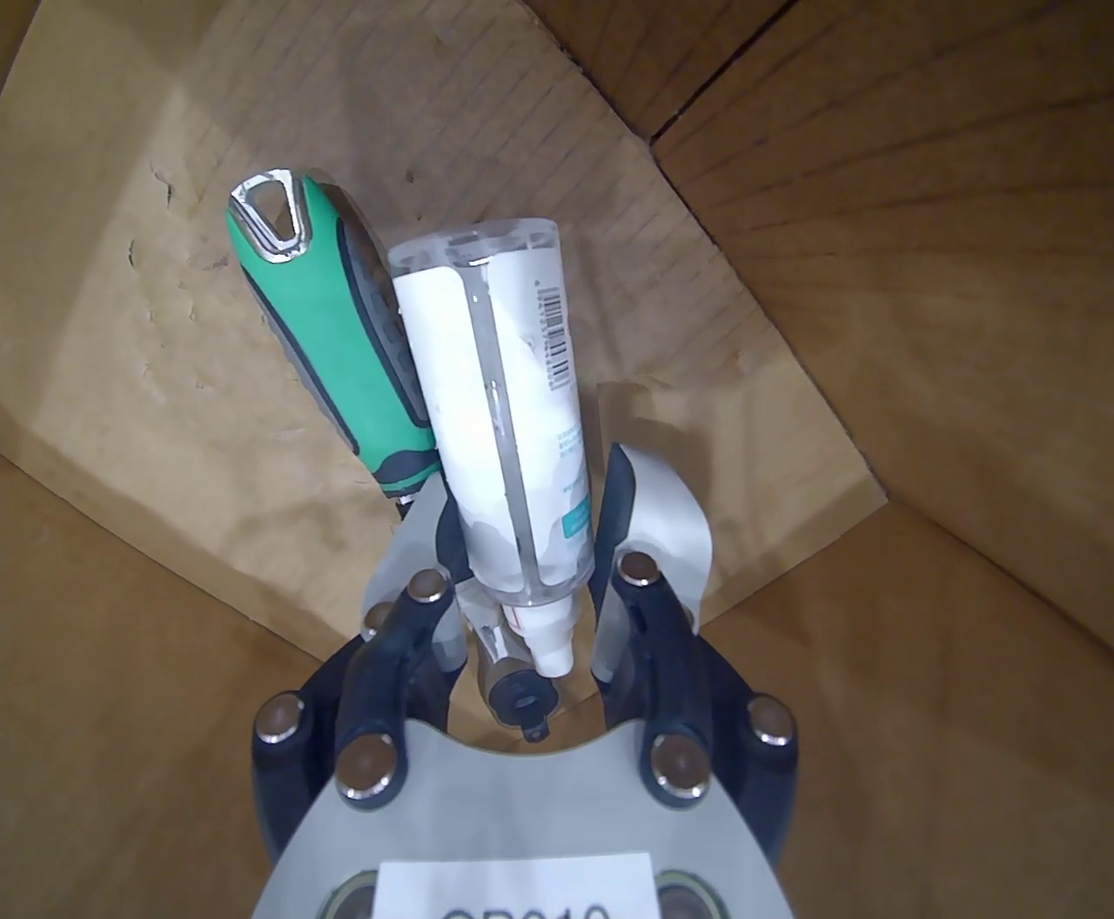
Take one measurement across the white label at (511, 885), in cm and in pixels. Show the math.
Real size: about 3.2 cm
Edge pixels: (376, 885), (654, 885)
Size in pixels = 654 - 376 = 278 px
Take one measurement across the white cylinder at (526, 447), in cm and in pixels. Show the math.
Real size: about 3.5 cm
Edge pixels: (443, 467), (581, 435)
Size in pixels = sqrt((581 - 443)^2 + (467 - 435)^2) = 142 px
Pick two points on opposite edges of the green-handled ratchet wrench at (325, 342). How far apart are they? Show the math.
Real size: about 3.0 cm
Edge pixels: (290, 360), (388, 311)
Size in pixels = sqrt((388 - 290)^2 + (360 - 311)^2) = 110 px
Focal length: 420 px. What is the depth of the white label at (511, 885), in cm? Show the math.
Depth = focal length * real size / size in pixels = 420 * 3.2 / 278 = 4.8 cm
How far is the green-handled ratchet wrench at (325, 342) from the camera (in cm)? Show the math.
Depth = focal length * real size / size in pixels = 420 * 3.0 / 110 = 11.5 cm
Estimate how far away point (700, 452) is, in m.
0.146
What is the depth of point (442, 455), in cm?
10.7
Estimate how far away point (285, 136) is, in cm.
9.9
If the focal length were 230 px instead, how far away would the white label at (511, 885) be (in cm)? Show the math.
Depth = focal length * real size / size in pixels = 230 * 3.2 / 278 = 2.6 cm
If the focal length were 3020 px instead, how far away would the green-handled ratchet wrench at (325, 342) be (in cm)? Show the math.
Depth = focal length * real size / size in pixels = 3020 * 3.0 / 110 = 82.4 cm
